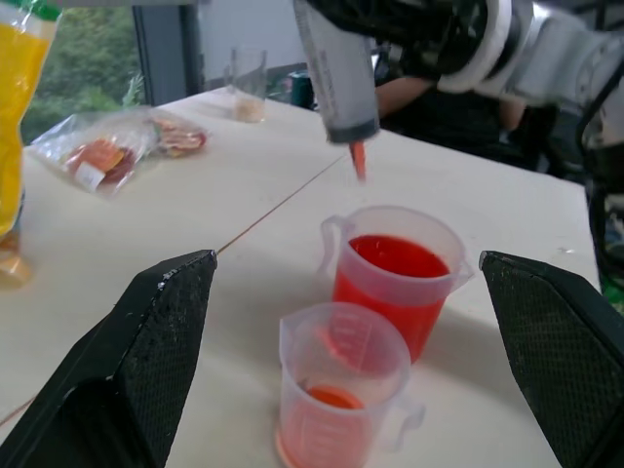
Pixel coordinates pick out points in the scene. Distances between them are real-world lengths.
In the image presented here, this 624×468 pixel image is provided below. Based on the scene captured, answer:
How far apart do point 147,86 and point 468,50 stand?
38.75 inches

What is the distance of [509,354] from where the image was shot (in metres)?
0.091

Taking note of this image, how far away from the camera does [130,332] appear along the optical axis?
0.062 meters

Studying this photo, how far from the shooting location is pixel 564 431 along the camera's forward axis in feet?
0.227

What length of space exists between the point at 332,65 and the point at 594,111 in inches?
6.71

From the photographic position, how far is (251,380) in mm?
280

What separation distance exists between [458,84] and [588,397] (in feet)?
0.704

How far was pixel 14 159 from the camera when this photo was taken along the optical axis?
320 millimetres

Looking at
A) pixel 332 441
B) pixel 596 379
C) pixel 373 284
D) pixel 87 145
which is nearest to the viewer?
pixel 596 379

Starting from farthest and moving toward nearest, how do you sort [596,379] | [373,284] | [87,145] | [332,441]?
[87,145], [373,284], [332,441], [596,379]

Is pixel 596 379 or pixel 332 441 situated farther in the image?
pixel 332 441

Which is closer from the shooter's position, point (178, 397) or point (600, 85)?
point (178, 397)

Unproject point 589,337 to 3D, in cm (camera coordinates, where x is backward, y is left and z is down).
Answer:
(-6.2, -4.5, 1.7)

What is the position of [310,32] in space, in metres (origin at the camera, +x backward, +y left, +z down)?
(-0.218, 0.002, -0.116)

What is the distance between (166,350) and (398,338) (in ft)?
0.584

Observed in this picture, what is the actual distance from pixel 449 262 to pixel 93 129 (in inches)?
18.66

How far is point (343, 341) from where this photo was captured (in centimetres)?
24.5

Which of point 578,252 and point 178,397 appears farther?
point 578,252

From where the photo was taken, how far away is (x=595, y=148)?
0.821 ft

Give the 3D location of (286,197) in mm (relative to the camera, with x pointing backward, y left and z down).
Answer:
(-504, 36, -50)

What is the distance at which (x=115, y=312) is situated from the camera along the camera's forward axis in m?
0.067

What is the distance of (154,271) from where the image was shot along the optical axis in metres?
0.077

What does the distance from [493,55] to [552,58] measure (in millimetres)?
47
